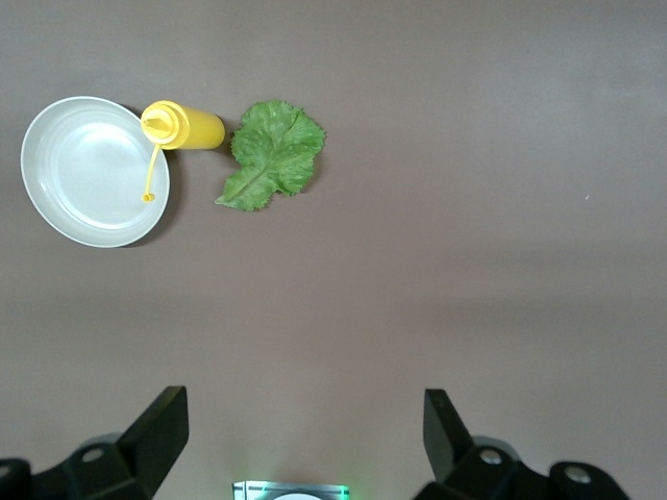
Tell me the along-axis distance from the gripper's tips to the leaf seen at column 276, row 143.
Around 38.3cm to go.

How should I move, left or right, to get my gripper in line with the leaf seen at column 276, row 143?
Left, judging by the image.

